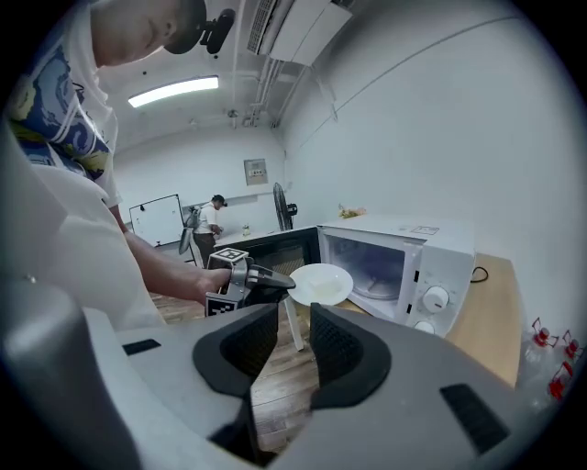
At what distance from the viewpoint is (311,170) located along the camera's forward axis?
75.16 inches

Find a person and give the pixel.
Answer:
(214,218)

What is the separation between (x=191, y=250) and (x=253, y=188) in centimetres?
162.6

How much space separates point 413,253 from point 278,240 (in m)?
0.360

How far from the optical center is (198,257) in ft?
7.273

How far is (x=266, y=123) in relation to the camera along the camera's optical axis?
2.393 m

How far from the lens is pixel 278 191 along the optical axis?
152.8 cm

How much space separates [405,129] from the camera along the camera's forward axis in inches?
27.47

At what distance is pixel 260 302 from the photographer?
0.822ft

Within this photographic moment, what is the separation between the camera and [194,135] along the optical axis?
1952 mm

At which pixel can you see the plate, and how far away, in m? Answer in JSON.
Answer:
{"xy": [321, 284], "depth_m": 0.298}

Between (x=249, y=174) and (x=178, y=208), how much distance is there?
4.631 ft

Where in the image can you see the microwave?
(404,262)

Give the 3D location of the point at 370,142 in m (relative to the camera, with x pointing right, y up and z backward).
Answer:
(0.664, 0.800, -1.002)

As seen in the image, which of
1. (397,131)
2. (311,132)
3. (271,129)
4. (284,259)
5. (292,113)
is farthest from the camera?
(271,129)

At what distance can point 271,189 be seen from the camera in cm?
267.0

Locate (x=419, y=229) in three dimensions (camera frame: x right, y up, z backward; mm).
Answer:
(266, 10, -236)

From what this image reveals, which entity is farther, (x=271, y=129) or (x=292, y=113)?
(x=271, y=129)

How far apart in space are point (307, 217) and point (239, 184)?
141.7 centimetres

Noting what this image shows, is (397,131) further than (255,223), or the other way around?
(255,223)
